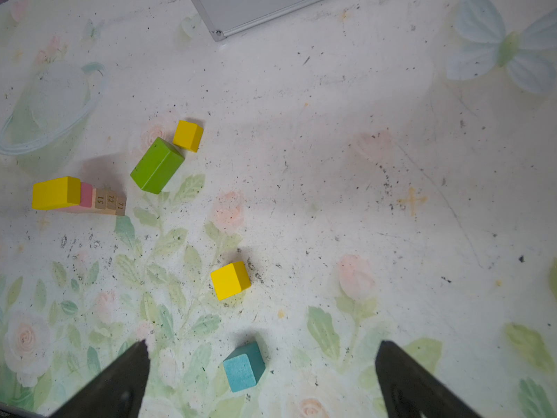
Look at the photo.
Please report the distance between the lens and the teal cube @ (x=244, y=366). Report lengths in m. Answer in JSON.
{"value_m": 0.226}
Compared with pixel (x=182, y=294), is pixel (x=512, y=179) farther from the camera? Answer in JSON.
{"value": false}
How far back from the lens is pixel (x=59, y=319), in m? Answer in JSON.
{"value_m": 0.328}
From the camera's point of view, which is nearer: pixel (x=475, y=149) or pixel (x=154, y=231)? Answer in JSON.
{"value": "pixel (x=475, y=149)"}
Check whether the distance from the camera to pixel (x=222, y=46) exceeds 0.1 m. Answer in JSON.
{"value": true}
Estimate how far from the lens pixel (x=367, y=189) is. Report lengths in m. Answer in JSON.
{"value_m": 0.252}
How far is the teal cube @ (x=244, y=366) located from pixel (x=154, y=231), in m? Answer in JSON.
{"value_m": 0.197}
